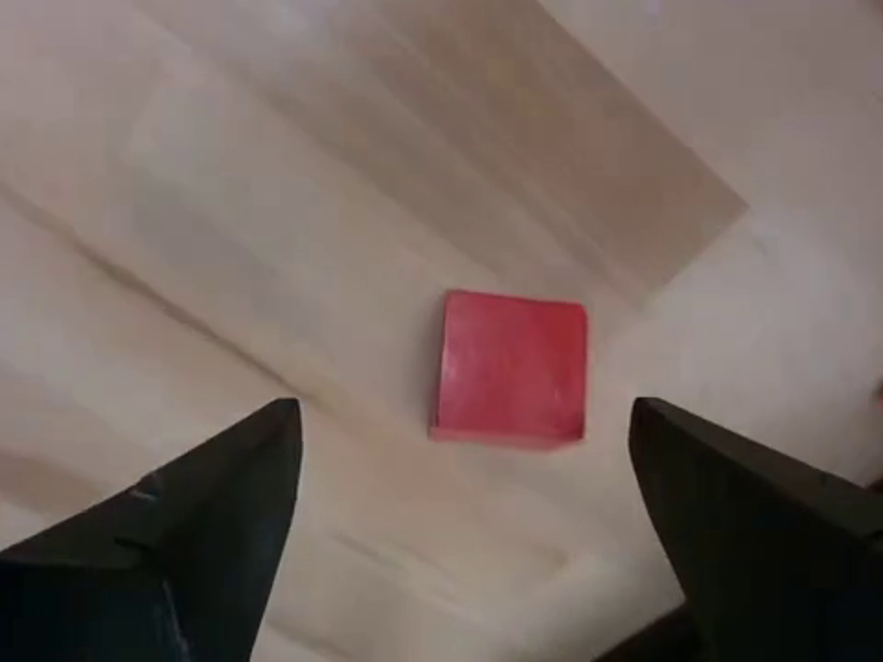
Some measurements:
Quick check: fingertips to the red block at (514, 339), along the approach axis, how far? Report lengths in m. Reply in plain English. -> Depth-wise, along the approach, the red block at (514, 339) lies in front of the fingers by 0.018 m.
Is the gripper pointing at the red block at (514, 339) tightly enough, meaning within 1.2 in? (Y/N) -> Y.
